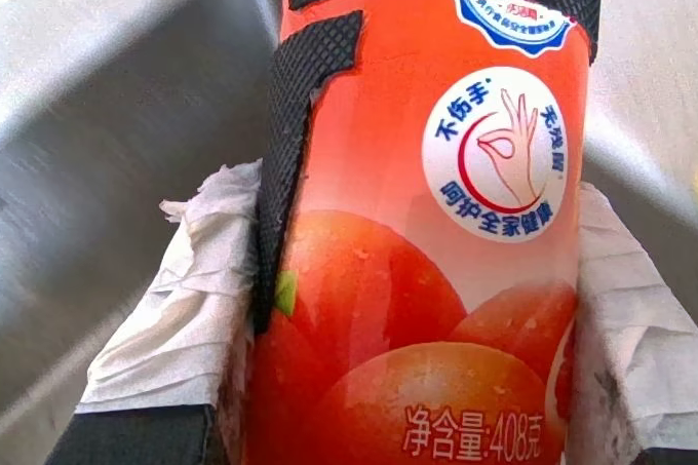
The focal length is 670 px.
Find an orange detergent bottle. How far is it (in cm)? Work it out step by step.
Position in the image: (406, 414)
Endpoints: (280, 261), (575, 283)
Size in the image = √((575 − 280)² + (283 − 261)²) = 296 px
Actual size ≈ 4.3 cm
Depth = focal length × actual size / size in the image = 670 × 4.3 / 296 = 9.7 cm
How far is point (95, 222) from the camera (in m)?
0.45
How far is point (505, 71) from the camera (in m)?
0.09
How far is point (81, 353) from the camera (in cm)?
51.1
